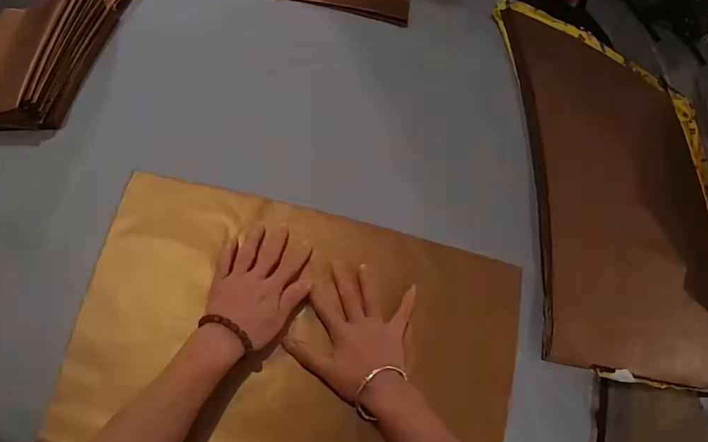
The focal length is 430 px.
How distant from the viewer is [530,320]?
1.656ft

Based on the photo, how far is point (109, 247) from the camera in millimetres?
430

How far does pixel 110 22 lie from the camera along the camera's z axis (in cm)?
57.4

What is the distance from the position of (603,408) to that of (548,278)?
0.195m

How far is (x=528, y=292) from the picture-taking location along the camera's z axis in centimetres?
52.0

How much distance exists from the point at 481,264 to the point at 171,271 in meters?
0.368

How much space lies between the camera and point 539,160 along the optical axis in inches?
24.38

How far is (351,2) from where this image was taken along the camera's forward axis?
69.7 cm

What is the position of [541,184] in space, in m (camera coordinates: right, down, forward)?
(0.280, -0.061, 0.600)

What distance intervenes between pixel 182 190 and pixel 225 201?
0.181 ft

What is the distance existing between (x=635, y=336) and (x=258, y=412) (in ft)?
1.694

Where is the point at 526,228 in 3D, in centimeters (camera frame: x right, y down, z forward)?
(24.0, 0.3, 56.6)

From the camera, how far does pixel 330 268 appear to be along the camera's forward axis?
0.476 meters

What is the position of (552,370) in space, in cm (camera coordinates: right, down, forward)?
(25.7, 17.2, 48.0)

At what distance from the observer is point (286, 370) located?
16.62 inches

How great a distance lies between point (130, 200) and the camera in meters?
0.463
